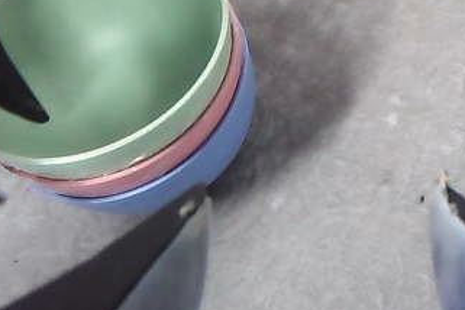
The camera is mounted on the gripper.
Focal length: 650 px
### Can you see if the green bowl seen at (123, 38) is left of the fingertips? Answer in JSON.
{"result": true}

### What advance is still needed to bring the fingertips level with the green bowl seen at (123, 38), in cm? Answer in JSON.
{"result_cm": 28.6}

